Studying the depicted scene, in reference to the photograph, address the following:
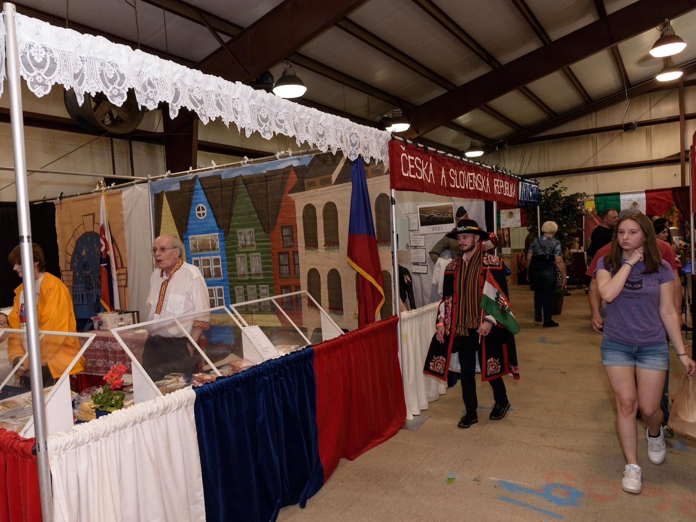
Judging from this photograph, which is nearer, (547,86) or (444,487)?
(444,487)

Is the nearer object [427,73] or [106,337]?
[106,337]

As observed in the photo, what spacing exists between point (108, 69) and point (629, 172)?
48.3 ft

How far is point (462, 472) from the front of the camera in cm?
296

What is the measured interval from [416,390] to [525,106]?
10966 millimetres

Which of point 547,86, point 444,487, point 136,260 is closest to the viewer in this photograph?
point 444,487

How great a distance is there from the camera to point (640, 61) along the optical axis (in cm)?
1129

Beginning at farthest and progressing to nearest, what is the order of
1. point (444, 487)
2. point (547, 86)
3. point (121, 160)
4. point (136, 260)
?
point (547, 86)
point (121, 160)
point (136, 260)
point (444, 487)

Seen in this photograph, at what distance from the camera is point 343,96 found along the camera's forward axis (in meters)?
9.50

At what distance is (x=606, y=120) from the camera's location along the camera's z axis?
45.7 ft

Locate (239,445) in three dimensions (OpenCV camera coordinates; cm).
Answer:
(-53, 91, 236)

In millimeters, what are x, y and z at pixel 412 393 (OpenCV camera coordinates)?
(526, 1078, 3936)

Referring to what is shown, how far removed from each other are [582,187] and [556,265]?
28.9 feet

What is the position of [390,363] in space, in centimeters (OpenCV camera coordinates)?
(32, 77, 364)

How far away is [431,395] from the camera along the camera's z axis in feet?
14.0

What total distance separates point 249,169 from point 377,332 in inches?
98.1

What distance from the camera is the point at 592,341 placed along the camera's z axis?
20.2ft

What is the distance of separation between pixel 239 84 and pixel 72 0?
13.1 feet

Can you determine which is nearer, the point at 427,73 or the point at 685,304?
the point at 685,304

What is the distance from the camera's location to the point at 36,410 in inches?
63.5

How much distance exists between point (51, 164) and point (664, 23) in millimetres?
10051

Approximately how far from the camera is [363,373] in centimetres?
329

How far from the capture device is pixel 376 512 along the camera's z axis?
256 cm
